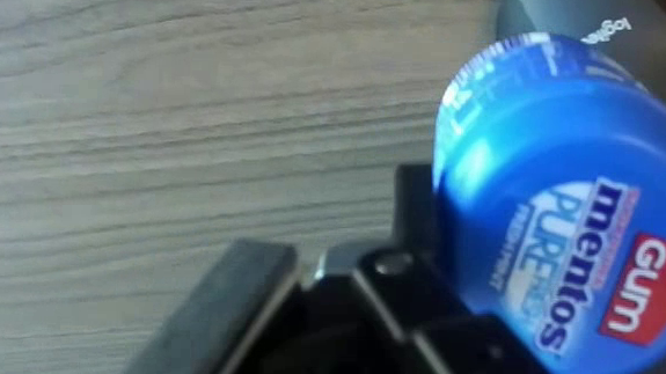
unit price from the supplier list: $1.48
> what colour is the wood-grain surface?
It's a greyish brown.
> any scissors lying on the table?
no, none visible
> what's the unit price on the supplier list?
The unit price is $1.48.
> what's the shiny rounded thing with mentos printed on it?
a container of gum
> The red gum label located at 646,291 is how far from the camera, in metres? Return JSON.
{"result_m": 0.147}
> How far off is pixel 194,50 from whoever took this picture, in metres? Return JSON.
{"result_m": 0.320}
